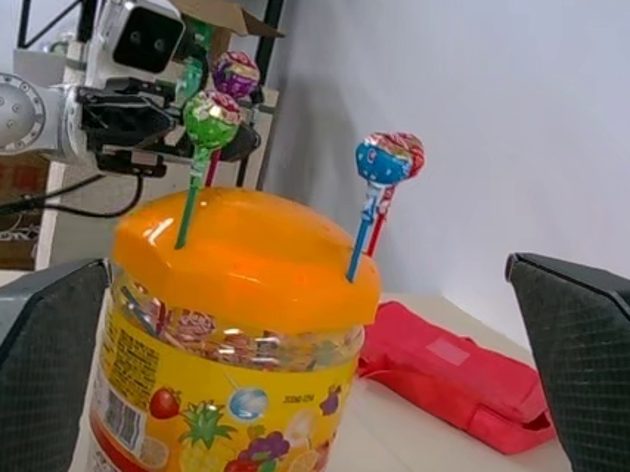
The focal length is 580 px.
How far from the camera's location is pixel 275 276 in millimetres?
259

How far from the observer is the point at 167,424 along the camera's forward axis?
266mm

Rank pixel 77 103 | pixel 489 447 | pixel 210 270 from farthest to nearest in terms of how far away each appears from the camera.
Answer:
pixel 489 447
pixel 77 103
pixel 210 270

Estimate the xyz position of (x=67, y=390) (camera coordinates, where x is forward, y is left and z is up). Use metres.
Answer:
(0.081, 0.036, -0.022)

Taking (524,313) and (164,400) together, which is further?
(164,400)

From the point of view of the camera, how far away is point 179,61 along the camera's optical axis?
15.52 inches

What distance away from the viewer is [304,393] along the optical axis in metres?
0.273

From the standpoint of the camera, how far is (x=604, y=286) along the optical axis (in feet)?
0.257

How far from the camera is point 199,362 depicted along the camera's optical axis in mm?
256

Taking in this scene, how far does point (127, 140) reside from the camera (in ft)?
1.195

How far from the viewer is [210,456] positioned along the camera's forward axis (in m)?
0.270

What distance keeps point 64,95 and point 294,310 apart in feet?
0.842

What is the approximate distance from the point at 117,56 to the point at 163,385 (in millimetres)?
224

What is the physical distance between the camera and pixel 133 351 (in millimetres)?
265

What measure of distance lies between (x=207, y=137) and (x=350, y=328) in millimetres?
109

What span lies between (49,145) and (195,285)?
225 mm

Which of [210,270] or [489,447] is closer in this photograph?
[210,270]

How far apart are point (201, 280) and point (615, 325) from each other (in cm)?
19.7

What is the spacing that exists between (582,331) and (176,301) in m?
0.198

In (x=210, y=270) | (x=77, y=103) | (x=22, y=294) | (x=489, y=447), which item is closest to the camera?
(x=22, y=294)

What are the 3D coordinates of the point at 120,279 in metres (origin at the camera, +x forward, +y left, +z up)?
(0.272, 0.092, -0.021)

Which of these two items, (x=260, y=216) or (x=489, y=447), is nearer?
(x=260, y=216)

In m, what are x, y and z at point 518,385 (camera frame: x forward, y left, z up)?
(0.646, -0.223, -0.164)
